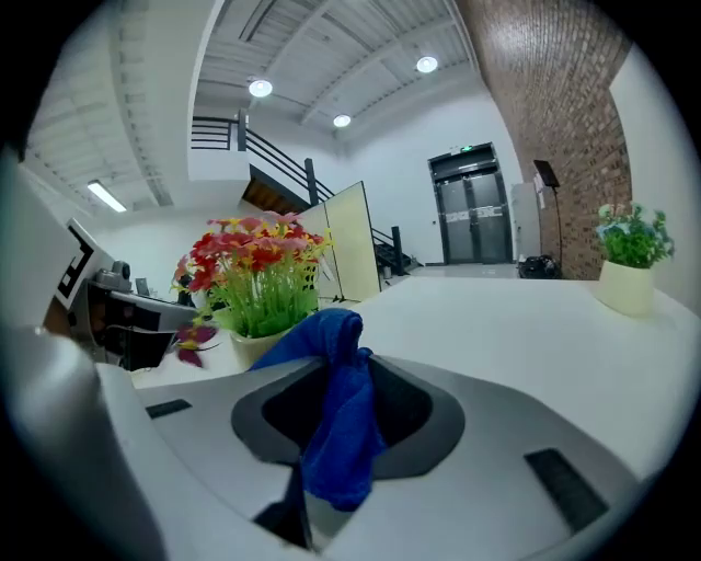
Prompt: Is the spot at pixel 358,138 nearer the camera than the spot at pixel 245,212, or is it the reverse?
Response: The spot at pixel 245,212

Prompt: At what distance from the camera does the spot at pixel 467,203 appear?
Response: ~13 feet

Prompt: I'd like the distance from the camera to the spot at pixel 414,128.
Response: ~13 feet

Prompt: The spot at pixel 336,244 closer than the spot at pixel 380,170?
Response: Yep

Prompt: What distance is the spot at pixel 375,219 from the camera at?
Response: ~19 feet

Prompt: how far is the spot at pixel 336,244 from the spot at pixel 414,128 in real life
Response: ~16 feet

